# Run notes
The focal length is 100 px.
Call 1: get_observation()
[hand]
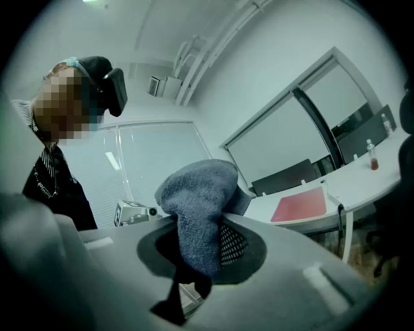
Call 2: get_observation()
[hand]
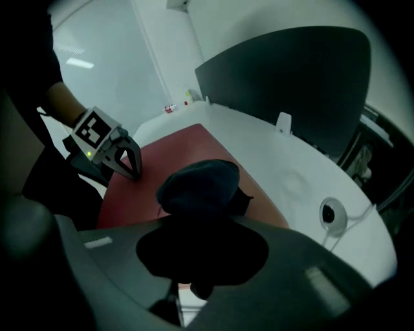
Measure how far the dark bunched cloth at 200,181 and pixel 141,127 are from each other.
About 84.6 cm.
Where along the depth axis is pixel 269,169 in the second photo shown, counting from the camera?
I'd say 16.0 cm.
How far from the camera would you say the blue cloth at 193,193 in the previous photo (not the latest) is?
Somewhere near 8.9 cm.
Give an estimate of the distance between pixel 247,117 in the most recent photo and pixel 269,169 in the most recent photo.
roughly 25.1 cm
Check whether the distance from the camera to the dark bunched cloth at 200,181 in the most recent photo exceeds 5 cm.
Yep
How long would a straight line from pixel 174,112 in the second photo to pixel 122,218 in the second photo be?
71.9 cm
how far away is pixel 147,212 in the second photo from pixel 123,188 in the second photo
Just about 13.8 cm.
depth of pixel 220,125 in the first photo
Its depth is about 148.7 cm.
